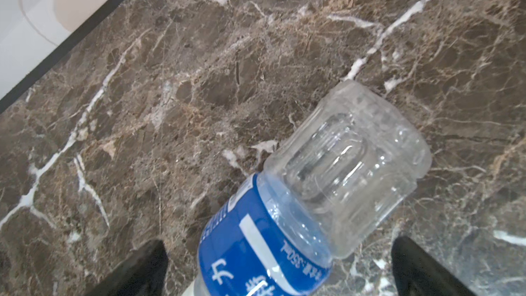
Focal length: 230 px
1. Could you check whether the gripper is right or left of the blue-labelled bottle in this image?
Left.
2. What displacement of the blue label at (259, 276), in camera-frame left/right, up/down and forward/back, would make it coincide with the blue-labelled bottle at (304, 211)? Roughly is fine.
Right: 2 centimeters, up: 3 centimeters, forward: 0 centimeters.
